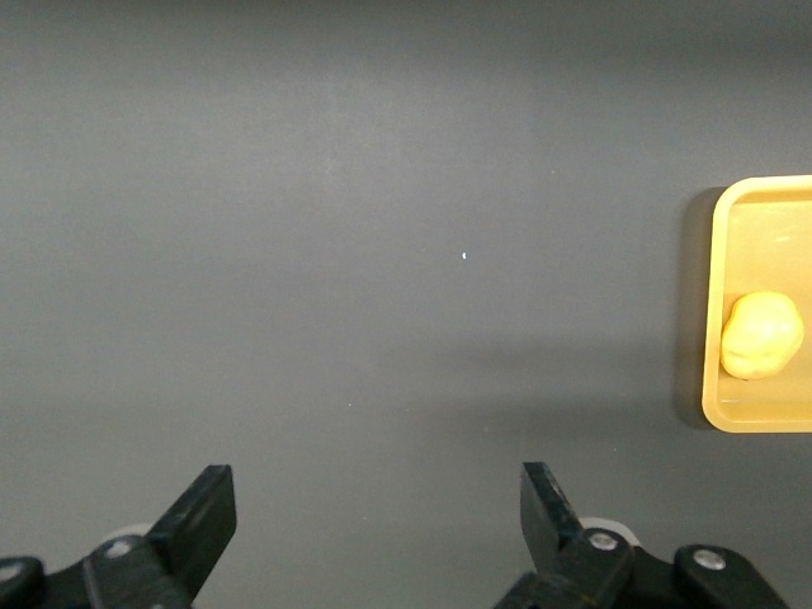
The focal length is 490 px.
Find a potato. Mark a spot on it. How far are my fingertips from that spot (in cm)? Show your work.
Where the fingertips would meet: at (379, 495), depth: about 16.4 cm
Potato: at (761, 335), depth: about 47.0 cm
Forward = object depth - fingertip depth = 47.0 - 16.4 = 30.6 cm
Right of the fingertips: about 34.9 cm
Down from the fingertips: about -3.8 cm
Straight-line distance = sqrt(forward^2 + right^2 + down^2) = sqrt(30.6^2 + 34.9^2 + (-3.8)^2) = 46.6 cm
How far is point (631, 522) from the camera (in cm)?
56.5
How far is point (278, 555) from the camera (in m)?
0.601
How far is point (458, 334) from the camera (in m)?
0.544
